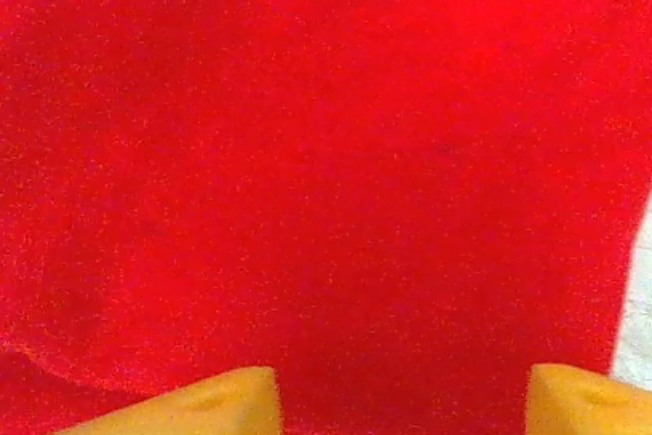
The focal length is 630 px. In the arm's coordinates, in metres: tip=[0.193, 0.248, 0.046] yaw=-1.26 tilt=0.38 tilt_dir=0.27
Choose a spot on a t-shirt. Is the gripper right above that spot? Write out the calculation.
T-shirt: pixel (302, 96)
Spot straight below the gripper: (398, 326)
Error right in the picture ≈ -0.018 m
Error up in the picture ≈ 0.046 m
Picture right, in the arm's axes = (cos(yaw), sin(yaw)) = (cos(-1.26), sin(-1.26)) = (0.306, -0.952)
Picture up, in the arm's axes = (-sin(yaw), cos(yaw)) = (0.952, 0.306)
Move = error right × picture right + error up × picture up = -0.018 × (0.306, -0.952) + 0.046 × (0.952, 0.306) = (0.038, 0.031) m
Target = tip + move = (0.193, 0.248) + (0.038, 0.031) = (0.231, 0.279) m
Length of the move = √(0.038² + 0.031²) = 0.049 m
Lined up (within 0.02 m)? 0.049 ≥ 0.02, so no
